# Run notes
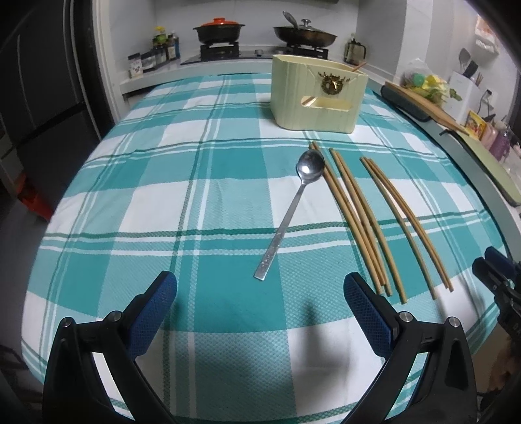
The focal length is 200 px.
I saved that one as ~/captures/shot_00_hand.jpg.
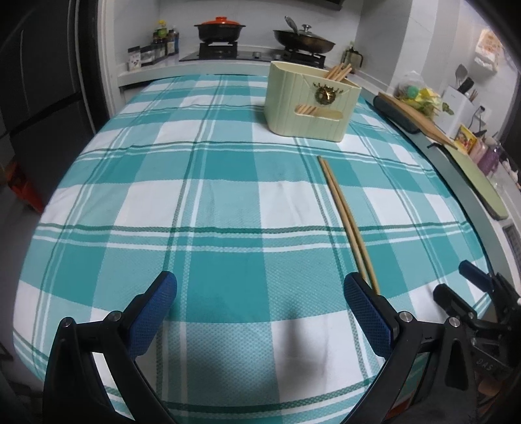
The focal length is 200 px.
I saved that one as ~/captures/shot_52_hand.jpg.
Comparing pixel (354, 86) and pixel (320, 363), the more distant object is pixel (354, 86).
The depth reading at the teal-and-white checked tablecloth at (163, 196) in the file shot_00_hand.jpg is 22.3 centimeters.
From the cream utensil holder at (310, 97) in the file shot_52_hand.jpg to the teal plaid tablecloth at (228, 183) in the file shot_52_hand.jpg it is 20.3 centimeters.
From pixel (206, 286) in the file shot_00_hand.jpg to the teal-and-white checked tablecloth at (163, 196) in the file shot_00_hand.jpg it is 12.7 centimeters.
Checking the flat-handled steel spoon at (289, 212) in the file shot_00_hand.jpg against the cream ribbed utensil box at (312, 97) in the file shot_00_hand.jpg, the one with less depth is the flat-handled steel spoon.
